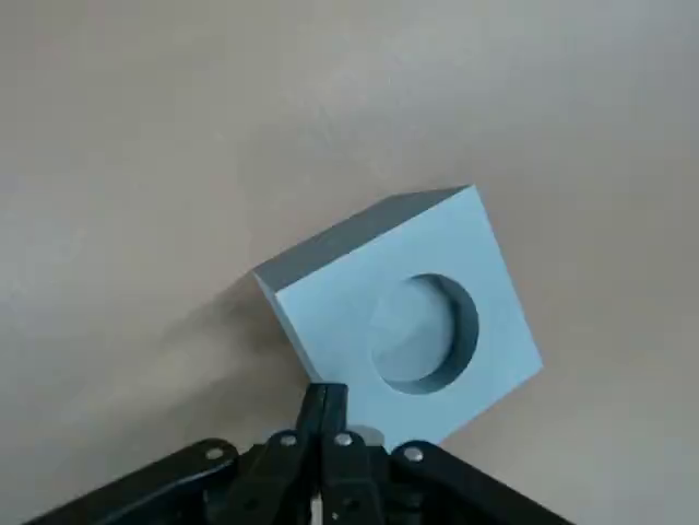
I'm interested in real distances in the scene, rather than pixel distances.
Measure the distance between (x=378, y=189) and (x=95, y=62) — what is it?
14.6 cm

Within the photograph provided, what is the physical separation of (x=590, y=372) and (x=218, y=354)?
254 mm

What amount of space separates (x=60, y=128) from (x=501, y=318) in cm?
21.0

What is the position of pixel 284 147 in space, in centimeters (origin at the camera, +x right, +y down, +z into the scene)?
(-3.4, -6.2, 21.7)

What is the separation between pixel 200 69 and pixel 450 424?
0.648 feet

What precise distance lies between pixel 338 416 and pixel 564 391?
0.760 feet

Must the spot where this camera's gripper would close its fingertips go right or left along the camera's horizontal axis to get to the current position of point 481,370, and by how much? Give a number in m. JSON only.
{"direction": "right", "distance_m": 0.063}

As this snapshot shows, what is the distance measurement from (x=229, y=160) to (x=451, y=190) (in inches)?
4.31

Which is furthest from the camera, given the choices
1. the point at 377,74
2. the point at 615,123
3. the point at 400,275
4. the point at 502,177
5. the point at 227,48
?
the point at 615,123

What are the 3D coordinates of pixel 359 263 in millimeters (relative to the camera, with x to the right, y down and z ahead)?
(3, -2, 156)

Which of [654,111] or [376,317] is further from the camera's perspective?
[654,111]

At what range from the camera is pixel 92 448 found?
207 millimetres

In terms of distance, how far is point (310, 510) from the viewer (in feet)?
0.400

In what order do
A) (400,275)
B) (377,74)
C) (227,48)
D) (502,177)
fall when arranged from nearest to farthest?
(400,275) → (227,48) → (377,74) → (502,177)

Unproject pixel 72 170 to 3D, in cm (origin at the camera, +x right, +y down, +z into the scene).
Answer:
(-12.6, -4.5, 19.0)

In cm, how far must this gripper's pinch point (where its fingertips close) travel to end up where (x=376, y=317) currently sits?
4.0

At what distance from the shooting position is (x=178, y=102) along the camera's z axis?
0.655ft

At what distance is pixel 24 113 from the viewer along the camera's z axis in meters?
0.182

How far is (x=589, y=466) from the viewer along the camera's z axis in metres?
0.311

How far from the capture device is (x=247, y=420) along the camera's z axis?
9.02 inches

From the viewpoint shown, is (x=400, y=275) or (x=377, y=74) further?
(x=377, y=74)

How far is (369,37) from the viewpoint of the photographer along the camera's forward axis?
223mm

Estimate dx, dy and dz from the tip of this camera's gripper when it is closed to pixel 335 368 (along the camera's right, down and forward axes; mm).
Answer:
(2, -14, 2)

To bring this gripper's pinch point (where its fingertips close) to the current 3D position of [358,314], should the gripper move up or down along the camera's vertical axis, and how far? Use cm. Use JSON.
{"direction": "up", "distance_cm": 3.4}

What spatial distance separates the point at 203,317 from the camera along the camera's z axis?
0.708ft

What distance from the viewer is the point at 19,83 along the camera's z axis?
18.1 cm

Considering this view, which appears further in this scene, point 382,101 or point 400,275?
point 382,101
